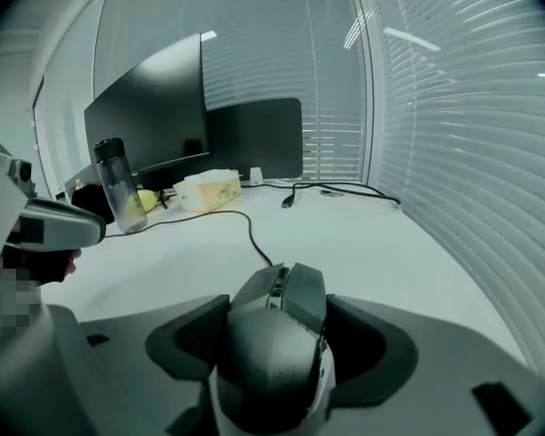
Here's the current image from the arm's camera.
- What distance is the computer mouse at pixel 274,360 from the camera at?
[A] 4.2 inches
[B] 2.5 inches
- [B]
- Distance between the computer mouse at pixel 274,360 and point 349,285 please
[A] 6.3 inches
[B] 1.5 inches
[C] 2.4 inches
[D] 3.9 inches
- [D]
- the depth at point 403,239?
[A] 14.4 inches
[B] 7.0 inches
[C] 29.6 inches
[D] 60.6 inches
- [B]
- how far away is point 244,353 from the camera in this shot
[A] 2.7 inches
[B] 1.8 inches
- [A]
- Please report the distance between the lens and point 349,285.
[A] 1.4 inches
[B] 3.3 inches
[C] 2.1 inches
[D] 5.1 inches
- [D]
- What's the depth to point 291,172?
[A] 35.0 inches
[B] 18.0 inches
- [B]
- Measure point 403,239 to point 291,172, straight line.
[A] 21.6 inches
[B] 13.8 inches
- [B]
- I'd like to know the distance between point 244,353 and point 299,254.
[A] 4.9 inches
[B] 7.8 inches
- [A]
